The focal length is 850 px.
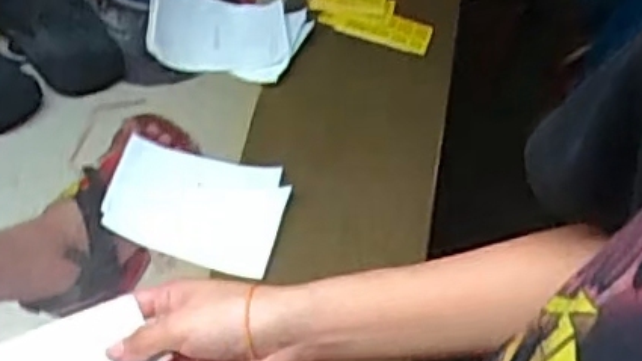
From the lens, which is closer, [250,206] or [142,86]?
[250,206]

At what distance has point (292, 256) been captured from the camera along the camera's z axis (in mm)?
854

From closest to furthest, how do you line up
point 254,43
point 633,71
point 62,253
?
1. point 633,71
2. point 62,253
3. point 254,43

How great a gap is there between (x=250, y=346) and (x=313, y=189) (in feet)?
1.328

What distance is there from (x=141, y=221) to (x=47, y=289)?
3.99 inches

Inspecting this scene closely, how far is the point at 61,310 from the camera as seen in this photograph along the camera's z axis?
684 millimetres

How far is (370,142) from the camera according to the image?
93.6 centimetres

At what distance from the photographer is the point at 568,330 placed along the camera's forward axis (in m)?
0.274

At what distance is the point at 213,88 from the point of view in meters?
0.901

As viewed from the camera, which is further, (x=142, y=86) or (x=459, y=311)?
(x=142, y=86)

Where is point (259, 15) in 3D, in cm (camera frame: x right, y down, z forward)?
(-7.3, -19.2, 97.6)

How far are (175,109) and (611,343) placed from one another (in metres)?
0.680

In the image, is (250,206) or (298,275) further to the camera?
(298,275)

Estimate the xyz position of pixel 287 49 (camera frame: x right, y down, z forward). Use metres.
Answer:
(-0.037, -0.144, 0.922)

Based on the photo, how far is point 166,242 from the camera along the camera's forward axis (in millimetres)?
746

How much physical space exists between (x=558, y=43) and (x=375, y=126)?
833 mm

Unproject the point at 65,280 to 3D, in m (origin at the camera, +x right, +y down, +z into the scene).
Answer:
(-0.219, 0.086, 0.710)

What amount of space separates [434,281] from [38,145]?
1.561ft

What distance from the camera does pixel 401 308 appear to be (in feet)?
1.576

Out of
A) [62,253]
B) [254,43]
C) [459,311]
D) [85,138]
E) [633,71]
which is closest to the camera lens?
[633,71]

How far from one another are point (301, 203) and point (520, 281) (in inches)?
16.32

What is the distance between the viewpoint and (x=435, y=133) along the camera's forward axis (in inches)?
37.92

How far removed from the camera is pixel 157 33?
909 millimetres
